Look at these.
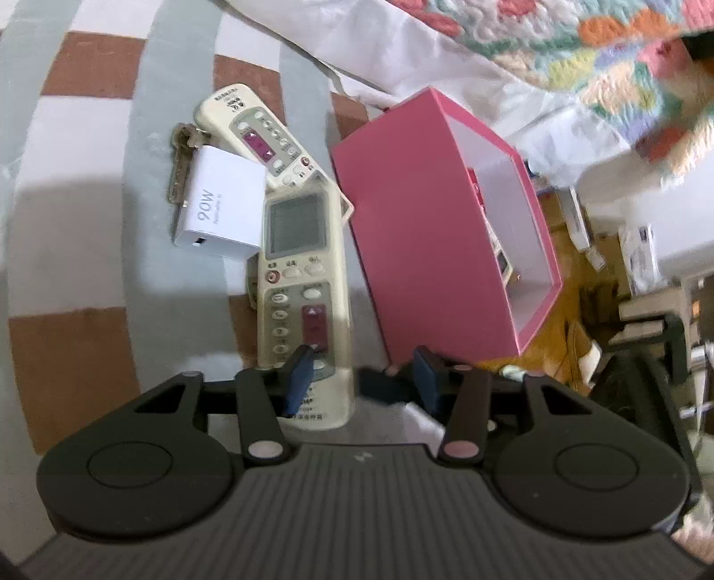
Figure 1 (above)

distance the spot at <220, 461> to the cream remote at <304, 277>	12.5 centimetres
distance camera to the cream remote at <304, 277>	17.5 centimetres
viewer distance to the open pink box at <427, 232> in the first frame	23.4 centimetres
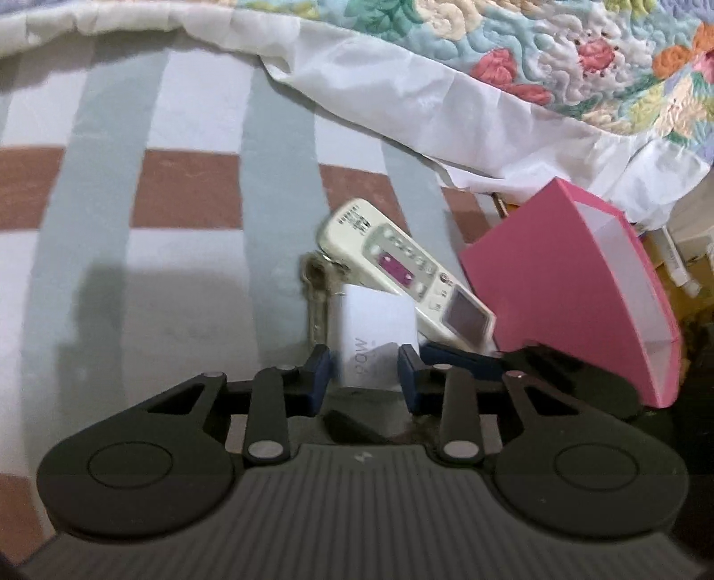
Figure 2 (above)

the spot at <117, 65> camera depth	15.3 centimetres
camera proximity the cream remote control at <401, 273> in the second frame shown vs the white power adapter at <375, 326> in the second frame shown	the white power adapter
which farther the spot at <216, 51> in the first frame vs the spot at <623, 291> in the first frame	the spot at <623, 291> in the first frame
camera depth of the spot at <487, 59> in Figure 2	23.9 centimetres
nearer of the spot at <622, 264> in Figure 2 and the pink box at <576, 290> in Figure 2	the pink box at <576, 290> in Figure 2
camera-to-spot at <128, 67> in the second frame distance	15.9 centimetres
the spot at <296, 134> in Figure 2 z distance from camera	25.0 centimetres
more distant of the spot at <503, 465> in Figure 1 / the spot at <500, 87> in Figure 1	the spot at <500, 87> in Figure 1
